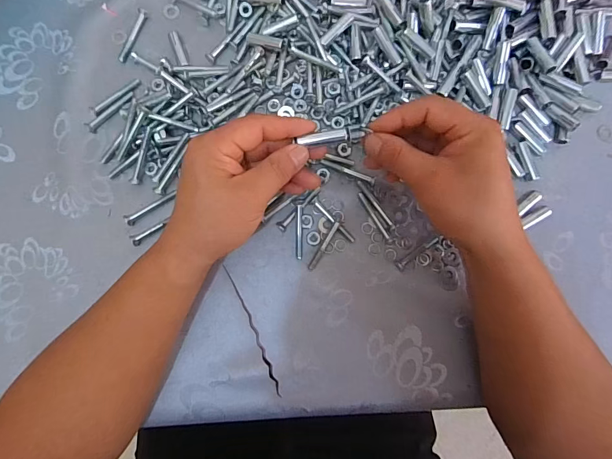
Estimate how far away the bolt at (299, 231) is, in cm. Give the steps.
Endpoints: (299, 203), (299, 259)
True size ~ 5.3 cm
Apparent size = 259 - 203 = 56 px
Focal length ~ 380 px
Depth = focal length * true size / apparent size = 380 * 5.3 / 56 = 36.0 cm
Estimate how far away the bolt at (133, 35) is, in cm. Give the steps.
Endpoints: (145, 10), (121, 62)
True size ~ 5.7 cm
Apparent size = sqrt((145 - 121)**2 + (62 - 10)**2) = 57 px
Depth = focal length * true size / apparent size = 380 * 5.7 / 57 = 38.0 cm
